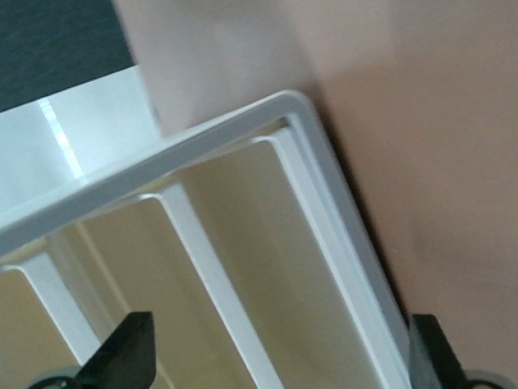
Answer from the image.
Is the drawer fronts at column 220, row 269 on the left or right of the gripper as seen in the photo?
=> Left
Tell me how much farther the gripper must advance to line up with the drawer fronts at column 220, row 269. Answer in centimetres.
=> About 9.3 cm
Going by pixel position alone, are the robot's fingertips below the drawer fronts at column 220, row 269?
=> Yes
